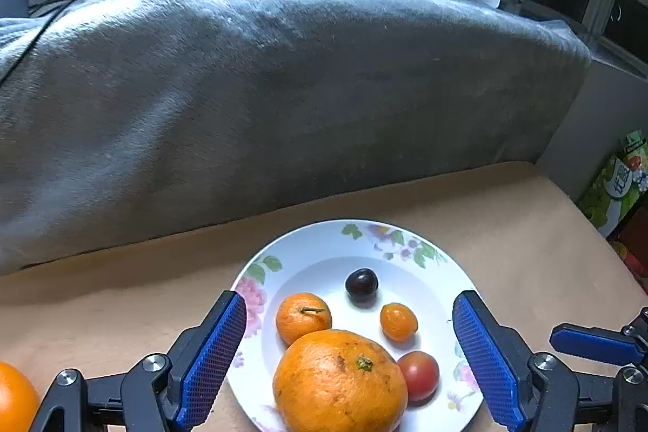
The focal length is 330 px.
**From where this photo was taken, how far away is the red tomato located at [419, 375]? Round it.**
18 cm

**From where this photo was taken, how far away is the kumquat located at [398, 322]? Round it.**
21 cm

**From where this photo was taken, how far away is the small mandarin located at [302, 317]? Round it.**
19 cm

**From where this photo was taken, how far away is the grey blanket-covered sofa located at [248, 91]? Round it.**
18 cm

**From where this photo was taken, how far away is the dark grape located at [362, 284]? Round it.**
23 cm

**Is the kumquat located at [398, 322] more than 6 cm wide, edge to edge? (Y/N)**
N

